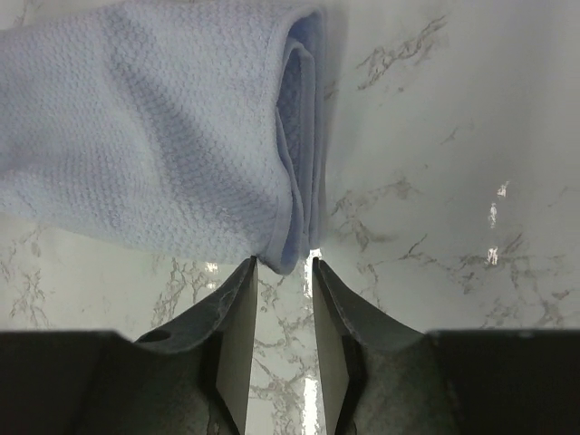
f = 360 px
From the camera's point of view, is the point at x=55, y=202 or the point at x=345, y=401 farther away? Use a full sentence.
Answer:
Looking at the point at x=345, y=401 and the point at x=55, y=202, the one further back is the point at x=55, y=202.
For this image, determine the depth of the point at x=160, y=100. Use a full sentence.
Answer:
Seen from the camera, the point at x=160, y=100 lies at a depth of 18 cm.
35 cm — is the point at x=304, y=320 closer than that to the camera? Answer yes or no.
Answer:
Yes.
